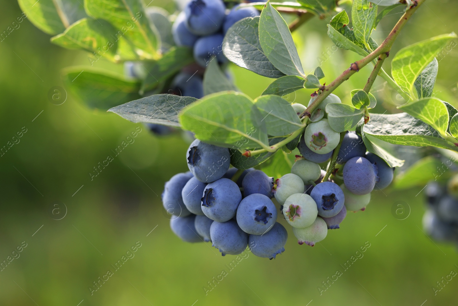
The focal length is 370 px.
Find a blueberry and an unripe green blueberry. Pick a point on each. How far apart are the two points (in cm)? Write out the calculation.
Blueberry: pixel (207, 161), depth: about 13.4 cm
Unripe green blueberry: pixel (321, 137), depth: about 12.8 cm
Offset across the image: about 4.1 cm
Depth offset = 13.4 - 12.8 = 0.6 cm
Distance = sqrt(offset across the image^2 + depth offset^2) = sqrt(4.1^2 + 0.6^2) = 4.1 cm
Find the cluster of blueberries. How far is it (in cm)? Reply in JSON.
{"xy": [255, 192], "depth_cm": 14.1}
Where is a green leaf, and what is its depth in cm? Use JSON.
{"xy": [155, 109], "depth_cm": 13.1}
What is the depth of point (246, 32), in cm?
16.0
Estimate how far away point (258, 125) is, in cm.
12.0
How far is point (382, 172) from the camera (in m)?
0.14
